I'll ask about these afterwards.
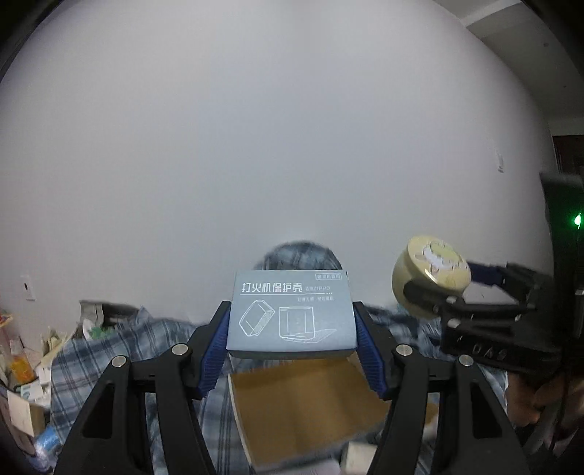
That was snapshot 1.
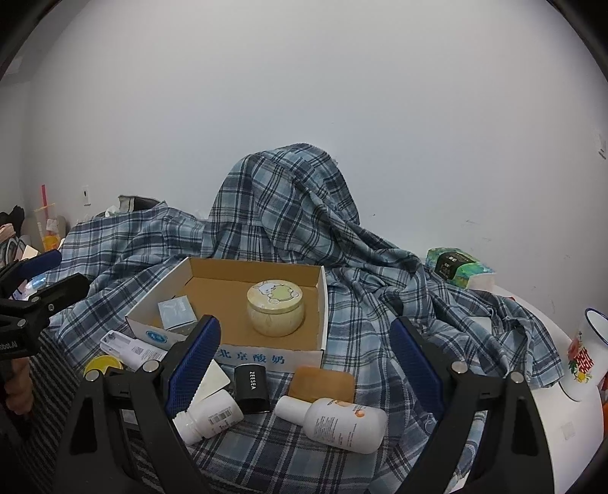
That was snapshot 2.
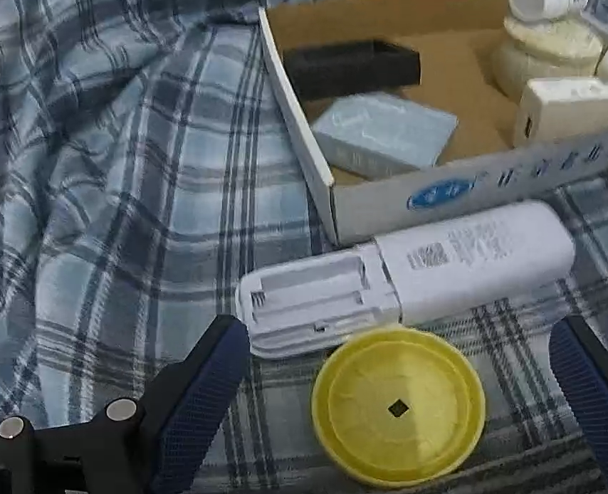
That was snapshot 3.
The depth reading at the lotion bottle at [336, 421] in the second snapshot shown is 13.3 centimetres.
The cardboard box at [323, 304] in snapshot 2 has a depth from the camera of 29.1 centimetres.
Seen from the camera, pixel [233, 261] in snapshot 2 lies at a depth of 37.3 centimetres.
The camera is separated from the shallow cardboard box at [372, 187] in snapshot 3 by 16.1 centimetres.
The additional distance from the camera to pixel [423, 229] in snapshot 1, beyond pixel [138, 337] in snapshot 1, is 29.7 centimetres.
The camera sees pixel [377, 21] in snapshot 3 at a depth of 28.5 centimetres.
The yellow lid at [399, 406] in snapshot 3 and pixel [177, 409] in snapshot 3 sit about 8.7 centimetres from each other.
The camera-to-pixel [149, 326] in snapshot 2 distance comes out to 21.1 centimetres.
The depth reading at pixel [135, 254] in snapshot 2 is 39.5 centimetres.
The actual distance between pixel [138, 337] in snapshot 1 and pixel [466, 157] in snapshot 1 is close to 117.5 centimetres.
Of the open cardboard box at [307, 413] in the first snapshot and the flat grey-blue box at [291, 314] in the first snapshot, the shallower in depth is the flat grey-blue box.
